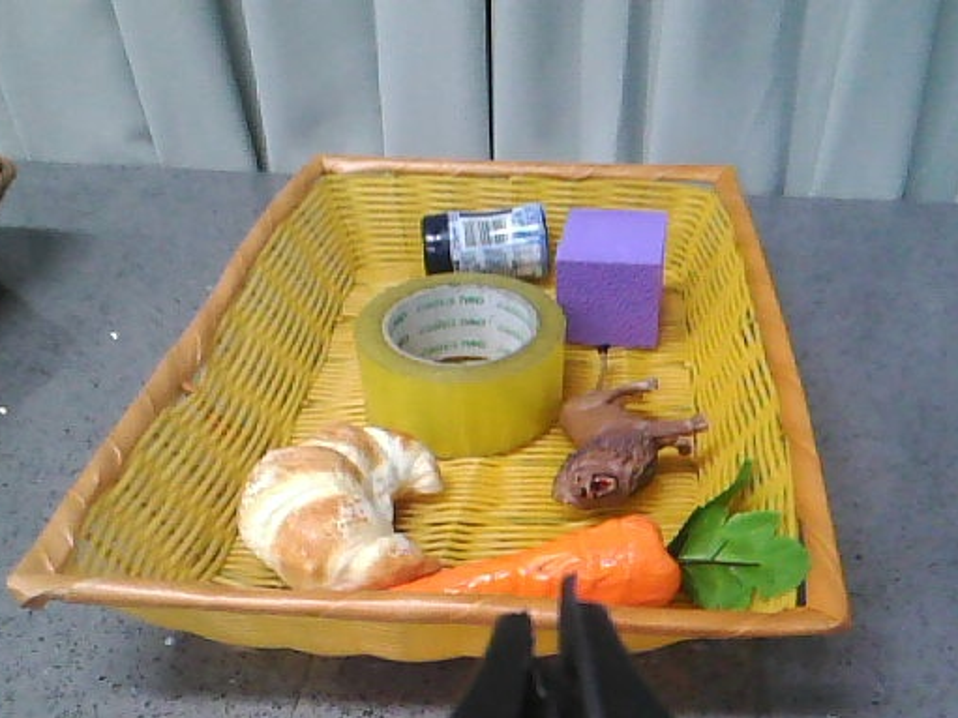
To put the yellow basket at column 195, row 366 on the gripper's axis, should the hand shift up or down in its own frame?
It's down.
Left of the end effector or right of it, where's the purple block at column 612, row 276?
For the purple block at column 612, row 276, it's right.
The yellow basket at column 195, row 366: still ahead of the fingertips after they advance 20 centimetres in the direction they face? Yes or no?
yes
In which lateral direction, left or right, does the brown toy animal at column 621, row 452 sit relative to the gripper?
Pretty sure it's right.
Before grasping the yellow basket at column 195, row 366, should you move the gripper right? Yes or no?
no
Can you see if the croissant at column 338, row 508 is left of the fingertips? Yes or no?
yes
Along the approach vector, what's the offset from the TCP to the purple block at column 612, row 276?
41.6 centimetres.
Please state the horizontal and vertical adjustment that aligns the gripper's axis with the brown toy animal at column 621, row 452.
Go 3.4 centimetres right and 8.7 centimetres down.
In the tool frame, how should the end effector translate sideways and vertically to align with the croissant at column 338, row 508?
The gripper should go 8.4 centimetres left and 8.9 centimetres down.
